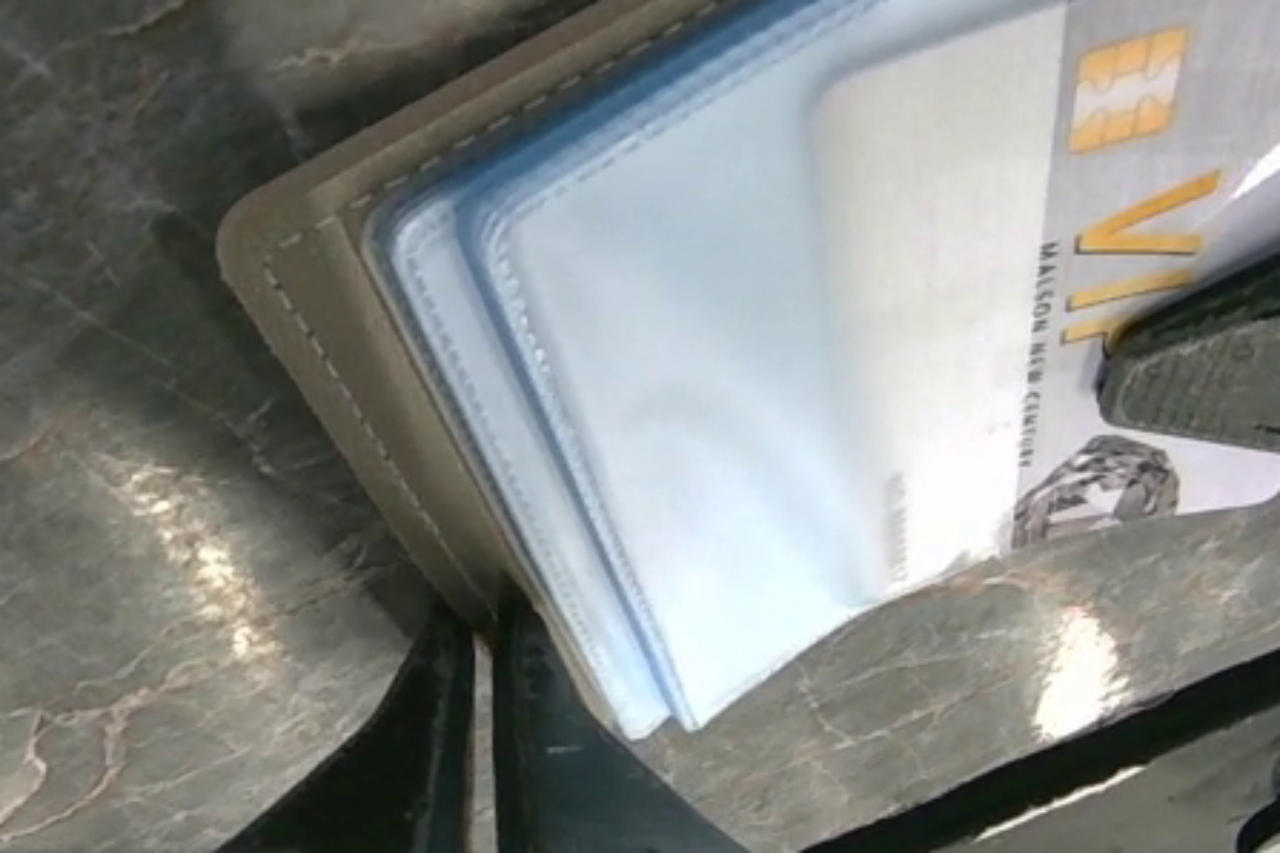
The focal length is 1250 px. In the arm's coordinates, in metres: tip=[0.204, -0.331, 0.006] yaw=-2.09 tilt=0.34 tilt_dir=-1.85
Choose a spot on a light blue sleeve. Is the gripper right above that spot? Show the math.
Light blue sleeve: at (702, 336)
Where the gripper would land: (480, 623)
Gap right in the image ≈ 0.017 m
Gap up in the image ≈ 0.049 m
Image right, in the arm's axes = (cos(yaw), sin(yaw)) = (cos(-2.09), sin(-2.09)) = (-0.496, -0.868)
Image up, in the arm's axes = (-sin(yaw), cos(yaw)) = (0.868, -0.496)
Move = gap right × image right + gap up × image up = 0.017 × (-0.496, -0.868) + 0.049 × (0.868, -0.496) = (0.034, -0.039) m
Target = tip + move = (0.204, -0.331) + (0.034, -0.039) = (0.238, -0.370) m
Length of the move = √(0.034² + (-0.039)²) = 0.052 m
Lined up (within 0.02 m)? 0.052 ≥ 0.02, so no
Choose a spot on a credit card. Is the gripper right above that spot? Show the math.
Credit card: at (1272, 75)
Where the gripper would land: (480, 623)
Gap right in the image ≈ 0.067 m
Gap up in the image ≈ 0.068 m
Image right, in the arm's axes = (cos(yaw), sin(yaw)) = (cos(-2.09), sin(-2.09)) = (-0.496, -0.868)
Image up, in the arm's axes = (-sin(yaw), cos(yaw)) = (0.868, -0.496)
Move = gap right × image right + gap up × image up = 0.067 × (-0.496, -0.868) + 0.068 × (0.868, -0.496) = (0.026, -0.092) m
Target = tip + move = (0.204, -0.331) + (0.026, -0.092) = (0.230, -0.423) m
Length of the move = √(0.026² + (-0.092)²) = 0.096 m
Lined up (within 0.02 m)? 0.096 ≥ 0.02, so no
